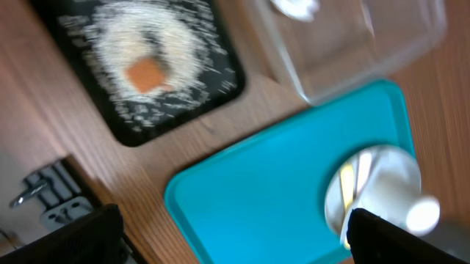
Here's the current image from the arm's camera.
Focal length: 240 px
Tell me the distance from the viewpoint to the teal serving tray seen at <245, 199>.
15.6in
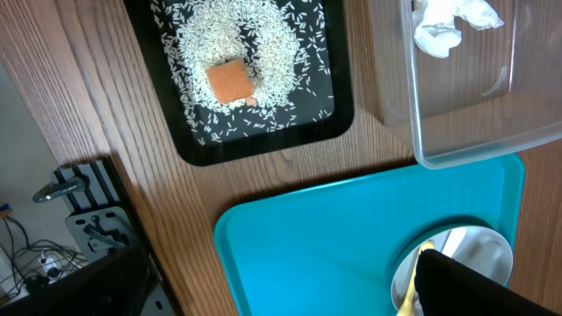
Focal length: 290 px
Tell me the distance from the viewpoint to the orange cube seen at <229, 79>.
11.1in
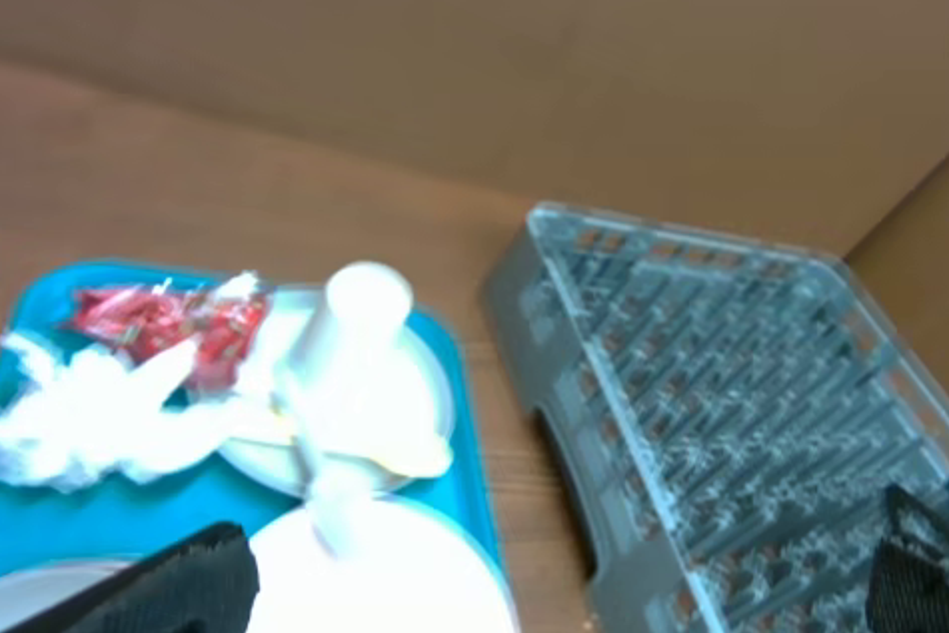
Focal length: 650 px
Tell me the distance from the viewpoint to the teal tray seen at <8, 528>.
13.5in
